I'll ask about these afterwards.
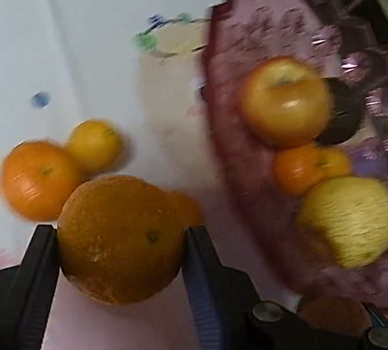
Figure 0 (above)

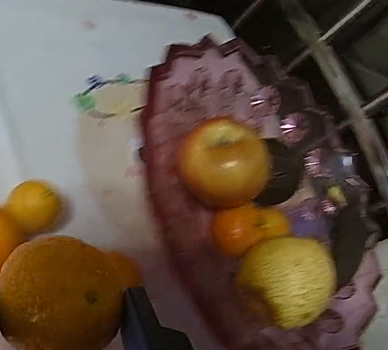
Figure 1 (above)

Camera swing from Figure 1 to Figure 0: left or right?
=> left
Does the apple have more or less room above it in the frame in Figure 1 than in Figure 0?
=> more
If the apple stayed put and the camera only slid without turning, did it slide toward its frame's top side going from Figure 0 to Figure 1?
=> yes
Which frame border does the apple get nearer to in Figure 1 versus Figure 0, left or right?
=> left
